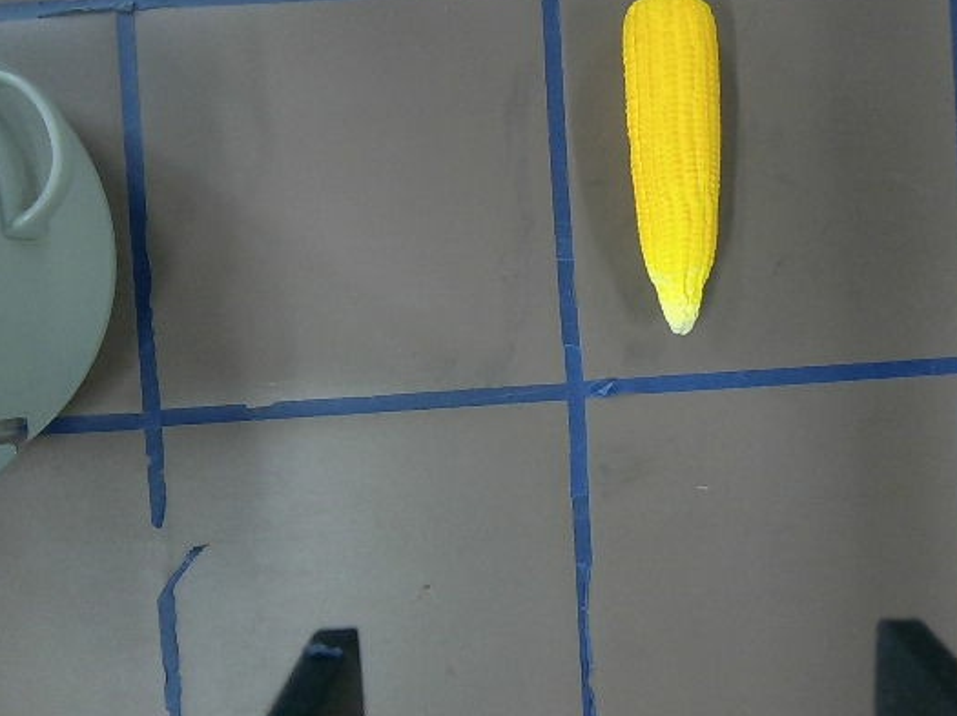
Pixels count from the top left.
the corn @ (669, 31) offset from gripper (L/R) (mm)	right: 48
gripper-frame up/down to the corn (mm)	up: 189
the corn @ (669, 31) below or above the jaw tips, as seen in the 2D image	above
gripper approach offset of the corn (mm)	304
